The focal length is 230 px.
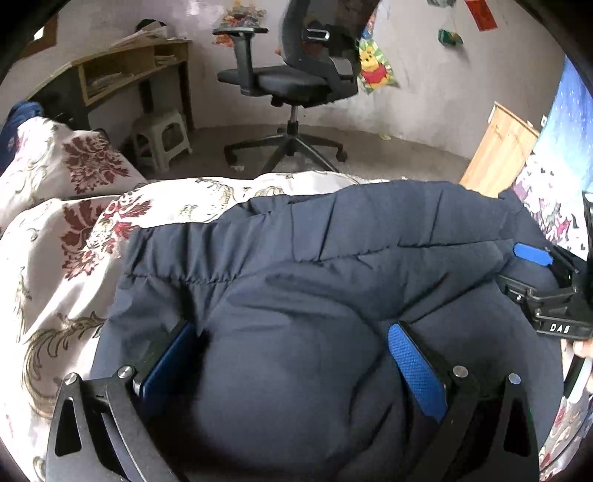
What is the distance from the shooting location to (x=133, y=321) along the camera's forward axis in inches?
3.89

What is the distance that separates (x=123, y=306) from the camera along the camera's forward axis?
0.336 feet

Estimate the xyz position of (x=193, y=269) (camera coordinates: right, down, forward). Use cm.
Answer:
(-5.8, 0.7, 12.4)

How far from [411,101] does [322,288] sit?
1.967 metres

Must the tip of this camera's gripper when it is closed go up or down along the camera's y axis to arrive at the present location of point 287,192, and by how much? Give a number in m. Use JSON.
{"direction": "up", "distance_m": 0.113}

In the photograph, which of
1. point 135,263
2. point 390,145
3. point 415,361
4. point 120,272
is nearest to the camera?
point 415,361

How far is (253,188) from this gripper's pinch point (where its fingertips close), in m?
0.195

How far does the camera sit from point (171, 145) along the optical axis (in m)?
1.024

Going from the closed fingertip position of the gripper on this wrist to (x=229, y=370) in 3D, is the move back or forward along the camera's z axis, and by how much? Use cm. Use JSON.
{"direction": "back", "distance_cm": 4.3}

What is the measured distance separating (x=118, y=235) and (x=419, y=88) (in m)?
2.025

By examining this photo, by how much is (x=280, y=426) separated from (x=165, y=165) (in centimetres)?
126.3

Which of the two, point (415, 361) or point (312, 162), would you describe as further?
point (312, 162)

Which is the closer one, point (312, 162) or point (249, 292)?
point (249, 292)

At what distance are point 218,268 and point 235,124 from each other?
1.636 m

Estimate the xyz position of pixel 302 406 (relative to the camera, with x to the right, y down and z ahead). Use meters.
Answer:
(0.004, 0.058, 0.075)

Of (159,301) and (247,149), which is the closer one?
(159,301)

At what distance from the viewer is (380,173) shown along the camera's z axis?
118.5cm

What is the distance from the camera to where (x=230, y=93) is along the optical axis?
1200 millimetres

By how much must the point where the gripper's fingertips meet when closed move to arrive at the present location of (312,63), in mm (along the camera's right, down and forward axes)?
(60, -649, 395)

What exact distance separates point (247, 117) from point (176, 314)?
1642 mm

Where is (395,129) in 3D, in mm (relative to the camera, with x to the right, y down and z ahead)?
(843, -1066, 1535)

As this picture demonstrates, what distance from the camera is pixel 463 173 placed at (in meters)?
1.464

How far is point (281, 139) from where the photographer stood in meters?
0.942

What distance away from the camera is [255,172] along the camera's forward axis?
1.033 m

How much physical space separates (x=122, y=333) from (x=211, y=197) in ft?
0.680

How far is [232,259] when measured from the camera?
0.128 meters

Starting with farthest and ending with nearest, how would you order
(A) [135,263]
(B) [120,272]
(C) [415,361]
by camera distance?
1. (B) [120,272]
2. (A) [135,263]
3. (C) [415,361]
